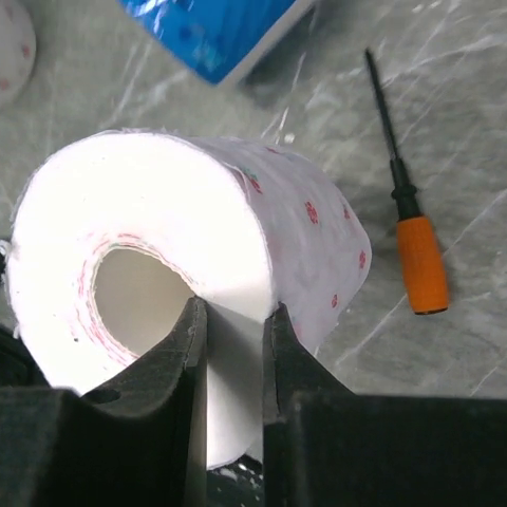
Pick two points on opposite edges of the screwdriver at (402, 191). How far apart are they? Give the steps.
Real size ≈ 18.8 cm
Endpoints: (367, 48), (433, 313)
Size in pixels = √((433 − 367)² + (313 − 48)²) = 273 px
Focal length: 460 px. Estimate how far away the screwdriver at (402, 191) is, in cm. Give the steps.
Depth = focal length × real size ÷ size in pixels = 460 × 18.8 ÷ 273 = 31.7 cm
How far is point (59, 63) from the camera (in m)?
0.41
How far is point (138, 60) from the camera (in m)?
0.39
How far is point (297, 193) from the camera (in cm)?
16.1
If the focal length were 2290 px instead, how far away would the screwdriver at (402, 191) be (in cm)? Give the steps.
Depth = focal length × real size ÷ size in pixels = 2290 × 18.8 ÷ 273 = 157.7 cm
